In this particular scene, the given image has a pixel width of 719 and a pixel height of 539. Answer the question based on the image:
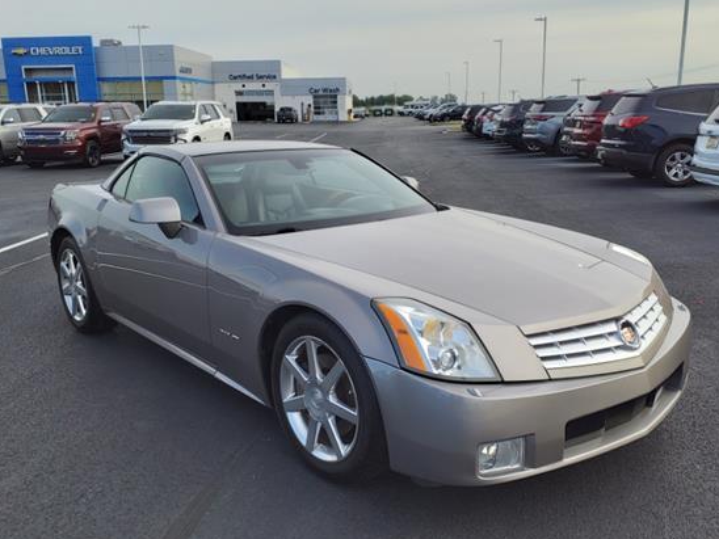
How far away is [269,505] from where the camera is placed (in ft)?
9.74

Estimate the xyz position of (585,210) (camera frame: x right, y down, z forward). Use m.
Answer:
(3.54, -0.92, 10.95)

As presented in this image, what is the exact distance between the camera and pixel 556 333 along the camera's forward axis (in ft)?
8.98

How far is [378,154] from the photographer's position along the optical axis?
24817mm

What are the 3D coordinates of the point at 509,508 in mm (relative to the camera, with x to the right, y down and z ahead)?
(616, 979, 2881)

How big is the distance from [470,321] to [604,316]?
1.95 feet

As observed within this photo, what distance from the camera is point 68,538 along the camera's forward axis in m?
2.77

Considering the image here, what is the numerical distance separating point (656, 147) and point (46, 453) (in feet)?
40.8

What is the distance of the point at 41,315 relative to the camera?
5862 mm

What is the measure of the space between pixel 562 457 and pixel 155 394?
2.49 metres

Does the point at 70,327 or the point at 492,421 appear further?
the point at 70,327

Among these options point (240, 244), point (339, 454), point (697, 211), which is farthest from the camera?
point (697, 211)

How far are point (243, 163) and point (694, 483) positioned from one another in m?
2.97

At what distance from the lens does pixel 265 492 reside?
3.06m

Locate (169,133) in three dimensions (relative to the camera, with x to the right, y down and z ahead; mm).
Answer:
(-5213, -3752, 19048)

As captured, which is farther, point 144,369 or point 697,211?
point 697,211

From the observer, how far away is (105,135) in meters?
21.1

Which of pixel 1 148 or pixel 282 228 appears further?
pixel 1 148

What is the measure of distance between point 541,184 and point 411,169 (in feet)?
15.4

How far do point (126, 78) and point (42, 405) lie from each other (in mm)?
79116

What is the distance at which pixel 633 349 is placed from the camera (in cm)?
285

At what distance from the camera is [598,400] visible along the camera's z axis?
8.77 ft

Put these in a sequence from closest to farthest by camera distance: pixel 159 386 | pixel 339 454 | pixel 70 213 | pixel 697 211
pixel 339 454 < pixel 159 386 < pixel 70 213 < pixel 697 211
